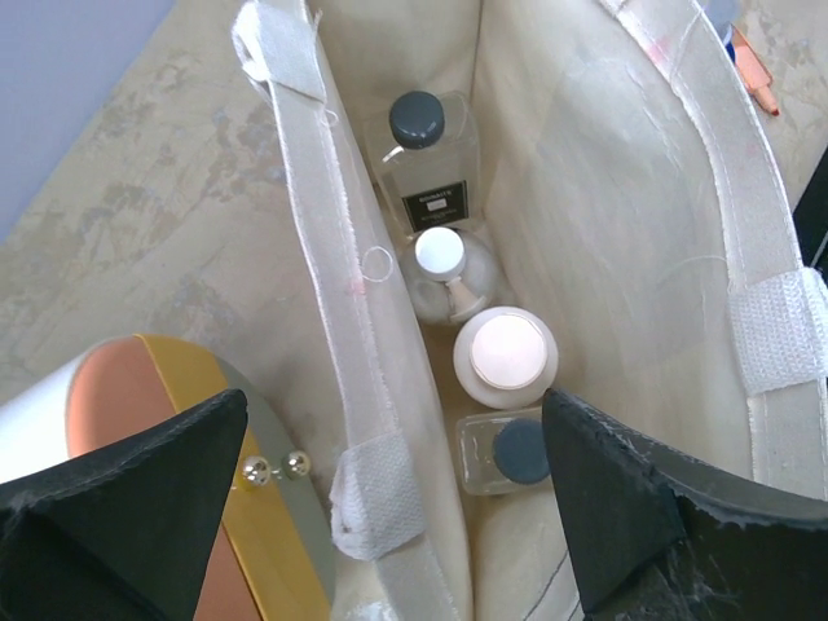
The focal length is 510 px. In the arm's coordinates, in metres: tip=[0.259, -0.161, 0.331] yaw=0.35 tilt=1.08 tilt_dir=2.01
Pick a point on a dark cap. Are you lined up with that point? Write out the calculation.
Dark cap: at (518, 449)
Going straight down, the gripper lands at: (423, 411)
Error right in the picture ≈ 0.042 m
Error up in the picture ≈ -0.017 m
Picture right, in the arm's axes = (cos(yaw), sin(yaw)) = (cos(0.35), sin(0.35)) = (0.939, 0.343)
Picture up, in the arm's axes = (-sin(yaw), cos(yaw)) = (-0.343, 0.939)
Move = error right × picture right + error up × picture up = 0.042 × (0.939, 0.343) + (-0.017) × (-0.343, 0.939) = (0.045, -0.002) m
Target = tip + move = (0.259, -0.161) + (0.045, -0.002) = (0.304, -0.163) m
Length of the move = √(0.045² + (-0.002)²) = 0.045 m
Lined up (within 0.02 m)? 0.045 ≥ 0.02, so no
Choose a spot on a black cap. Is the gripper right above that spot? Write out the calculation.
Black cap: at (417, 119)
Going straight down, the gripper lands at: (423, 411)
Error right in the picture ≈ -0.013 m
Error up in the picture ≈ 0.186 m
Picture right, in the arm's axes = (cos(yaw), sin(yaw)) = (cos(0.35), sin(0.35)) = (0.939, 0.343)
Picture up, in the arm's axes = (-sin(yaw), cos(yaw)) = (-0.343, 0.939)
Move = error right × picture right + error up × picture up = -0.013 × (0.939, 0.343) + 0.186 × (-0.343, 0.939) = (-0.076, 0.170) m
Target = tip + move = (0.259, -0.161) + (-0.076, 0.170) = (0.183, 0.009) m
Length of the move = √((-0.076)² + 0.170²) = 0.186 m
Lined up (within 0.02 m)? 0.186 ≥ 0.02, so no
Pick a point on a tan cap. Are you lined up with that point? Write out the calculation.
Tan cap: at (507, 356)
Going straight down, the gripper lands at: (423, 411)
Error right in the picture ≈ 0.038 m
Error up in the picture ≈ 0.037 m
Picture right, in the arm's axes = (cos(yaw), sin(yaw)) = (cos(0.35), sin(0.35)) = (0.939, 0.343)
Picture up, in the arm's axes = (-sin(yaw), cos(yaw)) = (-0.343, 0.939)
Move = error right × picture right + error up × picture up = 0.038 × (0.939, 0.343) + 0.037 × (-0.343, 0.939) = (0.023, 0.048) m
Target = tip + move = (0.259, -0.161) + (0.023, 0.048) = (0.282, -0.113) m
Length of the move = √(0.023² + 0.048²) = 0.053 m
Lined up (within 0.02 m)? 0.053 ≥ 0.02, so no
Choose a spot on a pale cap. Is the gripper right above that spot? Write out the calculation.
Pale cap: at (440, 259)
Going straight down, the gripper lands at: (423, 411)
Error right in the picture ≈ -0.001 m
Error up in the picture ≈ 0.096 m
Picture right, in the arm's axes = (cos(yaw), sin(yaw)) = (cos(0.35), sin(0.35)) = (0.939, 0.343)
Picture up, in the arm's axes = (-sin(yaw), cos(yaw)) = (-0.343, 0.939)
Move = error right × picture right + error up × picture up = -0.001 × (0.939, 0.343) + 0.096 × (-0.343, 0.939) = (-0.034, 0.090) m
Target = tip + move = (0.259, -0.161) + (-0.034, 0.090) = (0.225, -0.071) m
Length of the move = √((-0.034)² + 0.090²) = 0.096 m
Lined up (within 0.02 m)? 0.096 ≥ 0.02, so no
